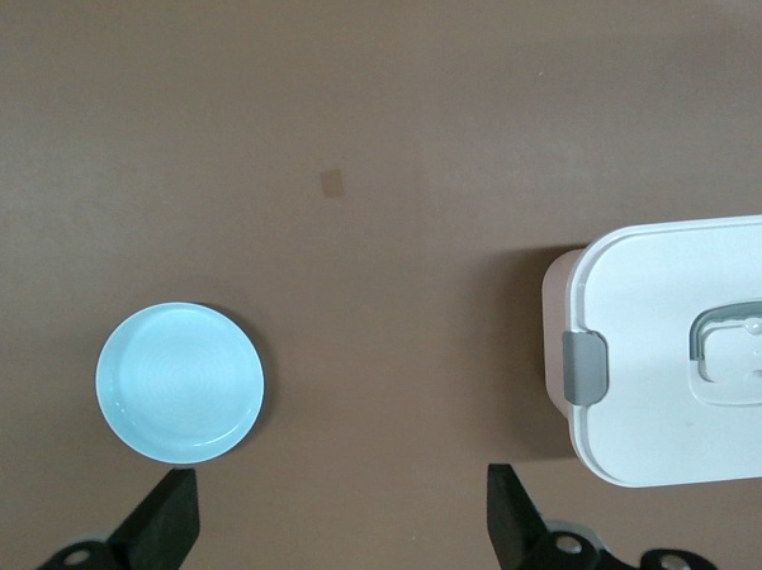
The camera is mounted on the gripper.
Report fingertip-to-box at (677, 348) range.
a. 18 cm b. 37 cm c. 160 cm d. 77 cm
b.
